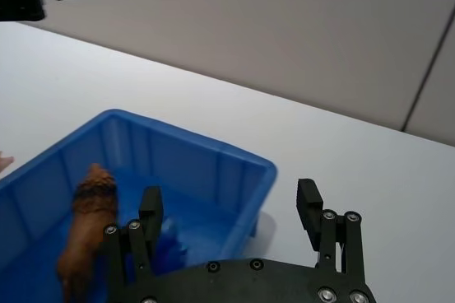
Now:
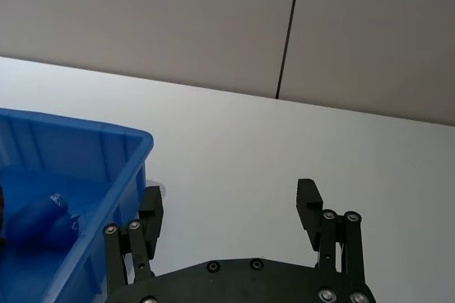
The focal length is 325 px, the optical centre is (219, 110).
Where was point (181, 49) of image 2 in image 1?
[300, 63]
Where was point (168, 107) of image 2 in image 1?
[279, 126]
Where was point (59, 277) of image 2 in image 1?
out of view
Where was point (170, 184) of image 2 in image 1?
[283, 217]
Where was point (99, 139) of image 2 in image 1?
[217, 160]
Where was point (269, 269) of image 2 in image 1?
on the gripper
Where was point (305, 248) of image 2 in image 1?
out of view
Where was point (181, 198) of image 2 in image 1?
[295, 241]
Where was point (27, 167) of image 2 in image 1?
[137, 172]
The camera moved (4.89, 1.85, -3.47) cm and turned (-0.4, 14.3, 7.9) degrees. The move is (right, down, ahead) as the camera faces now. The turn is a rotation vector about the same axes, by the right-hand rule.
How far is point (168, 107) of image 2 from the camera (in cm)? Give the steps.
Same point in image 1: (279, 126)
Lens distortion: small
Corrected for the turn = (279, 126) rotated by (0.4, -14.3, -7.9) degrees = (199, 121)
Shift in x = 199 - 168 = 31 px
Pixels from centre = 199 - 219 = -20 px
Depth = (focal length × move right - pixels from centre × move ahead) / shift = (325 × 4.89 - (-20) × (-3.47)) / 31 = (1589.25 - 69.4) / 31 = 1519.85 / 31 = 49.0 cm
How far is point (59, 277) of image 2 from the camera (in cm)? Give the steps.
Same point in image 1: out of view, so can't triangulate
Estimated depth ≈ 18.4 cm
